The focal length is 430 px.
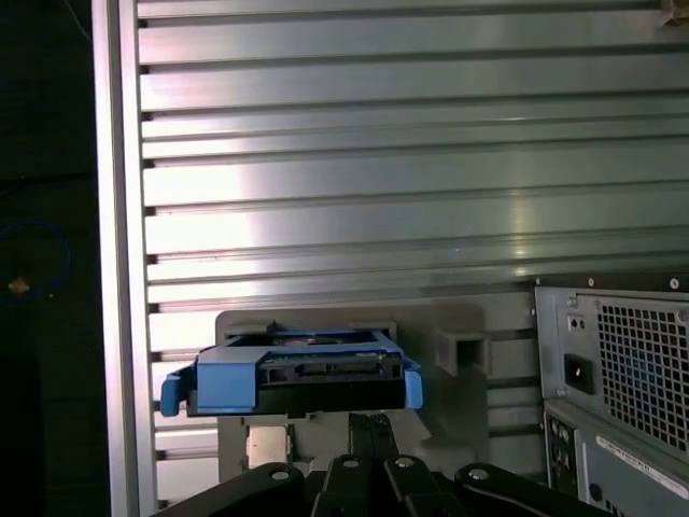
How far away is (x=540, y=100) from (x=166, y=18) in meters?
0.323

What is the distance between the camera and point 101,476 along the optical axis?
108.6cm

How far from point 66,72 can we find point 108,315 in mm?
1110

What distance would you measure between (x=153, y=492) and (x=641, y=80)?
533 millimetres

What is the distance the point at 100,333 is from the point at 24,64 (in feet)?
2.460

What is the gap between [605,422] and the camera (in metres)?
0.283

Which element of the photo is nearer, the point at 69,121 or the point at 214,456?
the point at 214,456

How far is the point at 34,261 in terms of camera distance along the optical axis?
110.7 cm

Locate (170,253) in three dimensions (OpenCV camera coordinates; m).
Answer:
(-0.142, -0.008, 0.347)

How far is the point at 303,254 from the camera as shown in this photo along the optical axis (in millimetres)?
349

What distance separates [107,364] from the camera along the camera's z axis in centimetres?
34.2

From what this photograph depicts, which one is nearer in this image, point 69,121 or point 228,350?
point 228,350

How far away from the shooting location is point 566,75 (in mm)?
359

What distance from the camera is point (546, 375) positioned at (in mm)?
340

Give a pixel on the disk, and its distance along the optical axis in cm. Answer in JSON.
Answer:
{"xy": [292, 373], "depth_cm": 19.4}

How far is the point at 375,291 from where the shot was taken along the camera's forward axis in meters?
0.350

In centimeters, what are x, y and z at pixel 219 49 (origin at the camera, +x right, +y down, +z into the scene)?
(-10.4, -17.8, 35.1)

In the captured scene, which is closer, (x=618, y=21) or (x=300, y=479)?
(x=300, y=479)
